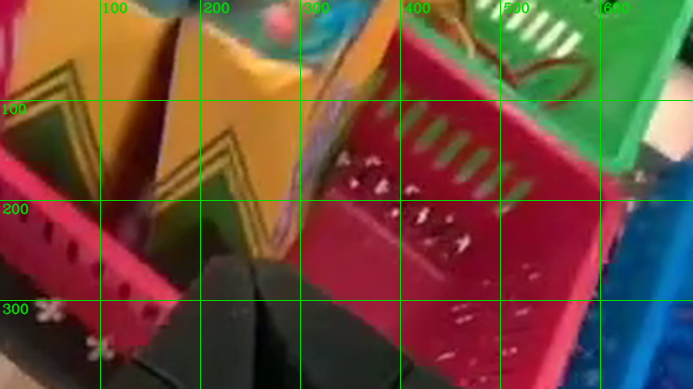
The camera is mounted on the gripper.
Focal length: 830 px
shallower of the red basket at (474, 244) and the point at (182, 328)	The point at (182, 328).
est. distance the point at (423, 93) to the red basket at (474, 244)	5 cm.
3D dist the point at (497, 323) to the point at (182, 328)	15 cm.
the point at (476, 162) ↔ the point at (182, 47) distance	12 cm.
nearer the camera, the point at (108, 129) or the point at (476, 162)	The point at (108, 129).
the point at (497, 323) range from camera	22 cm.
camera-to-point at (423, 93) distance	23 cm.
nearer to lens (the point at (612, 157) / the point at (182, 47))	The point at (182, 47).
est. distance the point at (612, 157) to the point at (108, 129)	15 cm.
